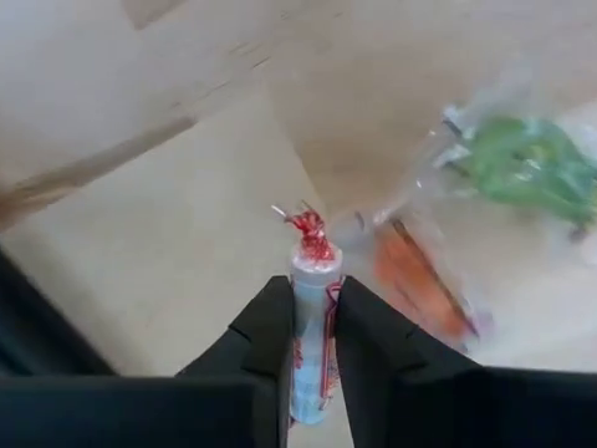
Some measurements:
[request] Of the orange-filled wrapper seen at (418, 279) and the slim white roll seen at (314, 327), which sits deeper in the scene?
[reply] The orange-filled wrapper.
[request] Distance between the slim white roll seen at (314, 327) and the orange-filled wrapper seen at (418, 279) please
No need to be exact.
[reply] About 6 cm.
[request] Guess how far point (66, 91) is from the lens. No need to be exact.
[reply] About 12 cm.
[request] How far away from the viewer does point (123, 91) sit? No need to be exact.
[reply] About 12 cm.
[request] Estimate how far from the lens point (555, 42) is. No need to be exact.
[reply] About 11 cm.
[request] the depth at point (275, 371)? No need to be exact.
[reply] About 6 cm.
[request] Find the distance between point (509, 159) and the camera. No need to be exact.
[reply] About 12 cm.
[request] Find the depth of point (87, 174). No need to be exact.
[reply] About 13 cm.
